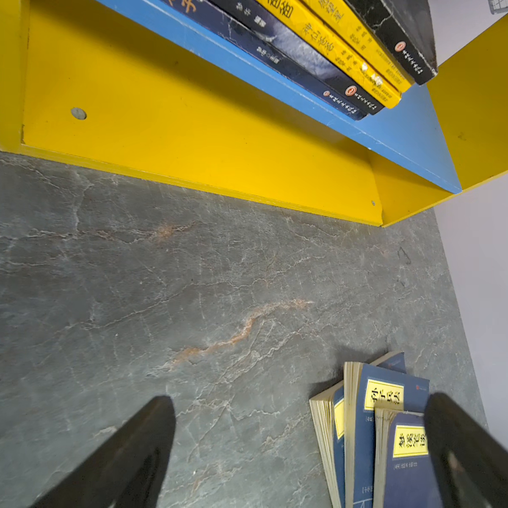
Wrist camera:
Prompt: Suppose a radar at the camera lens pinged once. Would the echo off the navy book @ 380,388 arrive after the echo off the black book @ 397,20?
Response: yes

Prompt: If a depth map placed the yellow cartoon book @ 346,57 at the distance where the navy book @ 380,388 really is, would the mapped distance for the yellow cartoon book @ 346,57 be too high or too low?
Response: too high

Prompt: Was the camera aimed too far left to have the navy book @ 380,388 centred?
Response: yes

